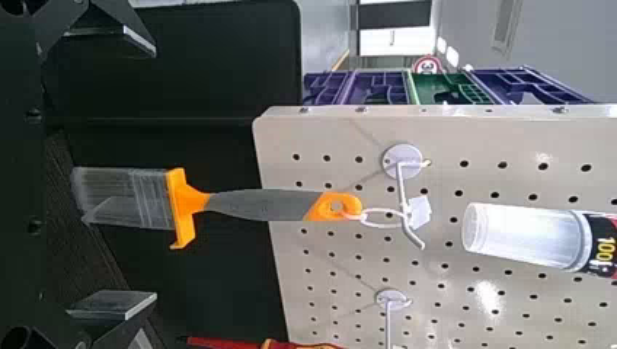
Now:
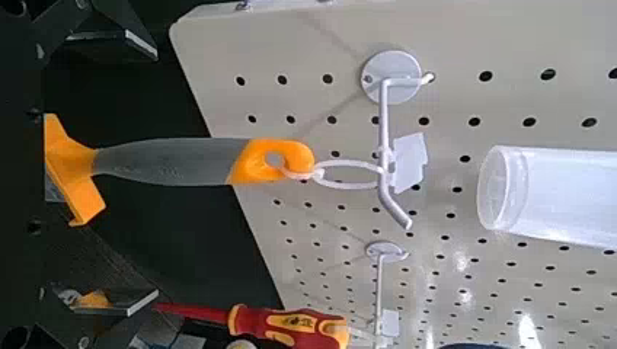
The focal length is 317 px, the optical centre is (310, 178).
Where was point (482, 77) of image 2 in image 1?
[462, 164]
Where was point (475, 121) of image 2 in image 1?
[459, 192]
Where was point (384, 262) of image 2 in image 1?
[391, 309]
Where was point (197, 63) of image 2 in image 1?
[267, 143]
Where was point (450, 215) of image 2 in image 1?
[444, 266]
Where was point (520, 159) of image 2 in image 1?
[484, 209]
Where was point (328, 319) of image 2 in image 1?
out of view
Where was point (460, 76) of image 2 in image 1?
[448, 162]
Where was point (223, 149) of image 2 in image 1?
[306, 196]
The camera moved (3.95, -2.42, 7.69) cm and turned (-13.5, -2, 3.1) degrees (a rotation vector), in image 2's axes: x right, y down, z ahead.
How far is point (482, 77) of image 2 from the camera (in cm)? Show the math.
Same point in image 1: (462, 164)
Lens distortion: small
With the camera's turn undone = (462, 164) rotated by (13.5, 2, -3.1) degrees = (480, 77)
Shift in x = 480 - 482 = -2 px, too small to triangulate
Depth by eye ≈ 16.9 cm
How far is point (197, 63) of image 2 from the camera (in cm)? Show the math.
Same point in image 1: (267, 143)
Lens distortion: small
With the camera's turn undone = (267, 143) rotated by (13.5, 2, -3.1) degrees = (272, 67)
Shift in x = 272 - 197 = 75 px
Pixels from centre = 272 - 310 = -38 px
Depth = (focal length · move right - pixels from centre · move ahead) / shift = (317 · 3.95 - (-38) · 7.69) / 75 = (1252.15 - (-292.22)) / 75 = 1544.37 / 75 = 20.6 cm
